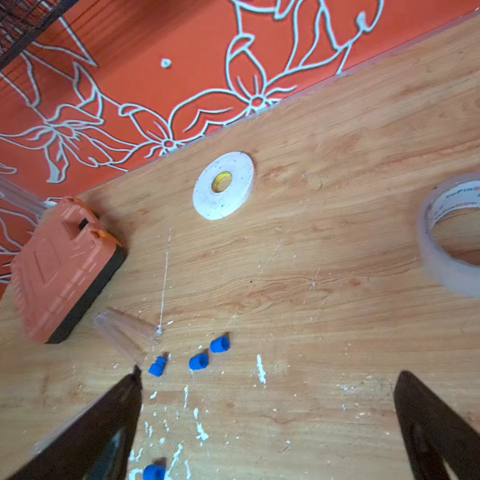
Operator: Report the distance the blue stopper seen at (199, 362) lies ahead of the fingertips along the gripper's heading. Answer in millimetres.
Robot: 158
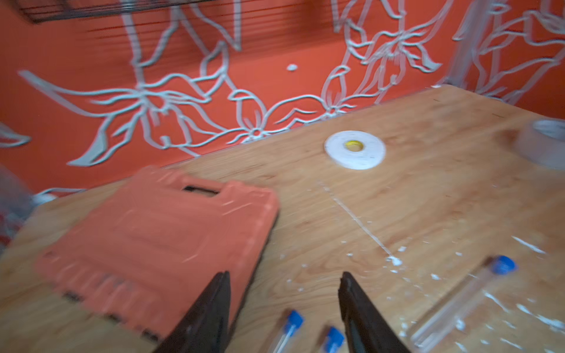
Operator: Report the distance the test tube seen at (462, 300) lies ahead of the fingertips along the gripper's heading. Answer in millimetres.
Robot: 72
